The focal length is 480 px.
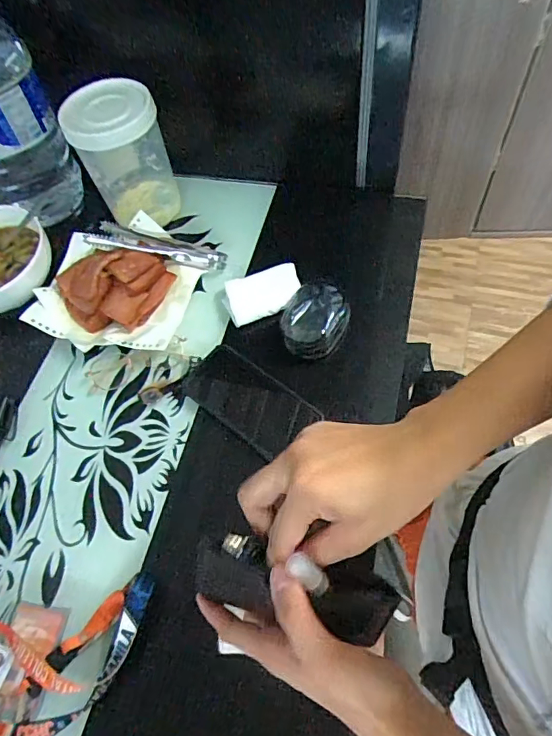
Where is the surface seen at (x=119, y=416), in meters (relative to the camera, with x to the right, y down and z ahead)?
(-0.193, 0.060, 0.590)

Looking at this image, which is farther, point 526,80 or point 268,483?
point 526,80

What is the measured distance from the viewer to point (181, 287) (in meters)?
0.65

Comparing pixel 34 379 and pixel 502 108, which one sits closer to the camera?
pixel 34 379

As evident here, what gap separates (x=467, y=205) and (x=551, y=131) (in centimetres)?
33.0

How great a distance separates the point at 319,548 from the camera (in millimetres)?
282

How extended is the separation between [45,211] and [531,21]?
1138 millimetres

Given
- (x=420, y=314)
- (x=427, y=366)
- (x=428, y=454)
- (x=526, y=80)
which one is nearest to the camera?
(x=428, y=454)

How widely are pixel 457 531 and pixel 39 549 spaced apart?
432 mm

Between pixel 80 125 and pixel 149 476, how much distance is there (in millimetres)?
446

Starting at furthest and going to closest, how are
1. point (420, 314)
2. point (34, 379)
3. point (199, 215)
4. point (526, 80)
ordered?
point (420, 314)
point (526, 80)
point (199, 215)
point (34, 379)

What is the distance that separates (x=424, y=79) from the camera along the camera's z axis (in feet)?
4.07

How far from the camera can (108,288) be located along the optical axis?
62.0 centimetres

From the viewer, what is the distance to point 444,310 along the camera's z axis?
1.51m

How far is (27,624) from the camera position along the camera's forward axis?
48.1 cm

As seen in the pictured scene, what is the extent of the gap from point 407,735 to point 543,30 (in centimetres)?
140.4

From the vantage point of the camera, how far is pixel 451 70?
1219mm

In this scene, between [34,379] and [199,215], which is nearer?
[34,379]

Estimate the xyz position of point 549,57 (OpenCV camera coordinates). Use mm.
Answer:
(665, -757, 1164)

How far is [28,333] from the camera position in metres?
0.63

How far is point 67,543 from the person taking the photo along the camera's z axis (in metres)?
0.52

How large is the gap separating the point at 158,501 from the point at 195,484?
45 millimetres

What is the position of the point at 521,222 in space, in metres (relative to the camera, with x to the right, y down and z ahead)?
(0.791, -0.470, 1.541)
